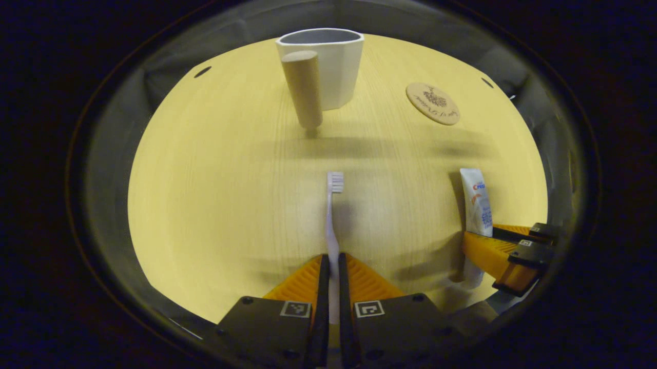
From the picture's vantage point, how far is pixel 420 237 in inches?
6.00

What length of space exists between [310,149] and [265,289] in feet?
0.605

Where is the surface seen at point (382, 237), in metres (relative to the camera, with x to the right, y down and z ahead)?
(0.054, 0.055, 0.153)

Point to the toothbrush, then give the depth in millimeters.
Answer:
(332, 242), 148 millimeters

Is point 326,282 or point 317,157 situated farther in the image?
point 317,157

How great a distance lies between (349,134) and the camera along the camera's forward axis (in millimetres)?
175

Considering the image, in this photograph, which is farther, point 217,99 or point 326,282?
point 217,99

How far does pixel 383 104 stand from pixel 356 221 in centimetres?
17.5

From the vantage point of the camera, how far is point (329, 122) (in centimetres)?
17.8

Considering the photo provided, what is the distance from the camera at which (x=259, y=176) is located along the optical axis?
16.5cm

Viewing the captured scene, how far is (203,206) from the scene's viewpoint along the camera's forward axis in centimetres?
15.8

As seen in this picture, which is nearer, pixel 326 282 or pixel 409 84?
pixel 326 282

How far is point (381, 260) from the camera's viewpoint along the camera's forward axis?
14.8 cm

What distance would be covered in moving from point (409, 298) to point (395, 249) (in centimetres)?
9.1

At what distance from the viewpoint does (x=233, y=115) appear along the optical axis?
0.607 feet

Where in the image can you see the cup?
[323, 64]

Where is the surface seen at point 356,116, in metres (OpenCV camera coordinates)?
(0.033, -0.102, 0.180)

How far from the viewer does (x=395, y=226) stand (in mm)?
155

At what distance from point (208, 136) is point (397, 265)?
0.308 meters
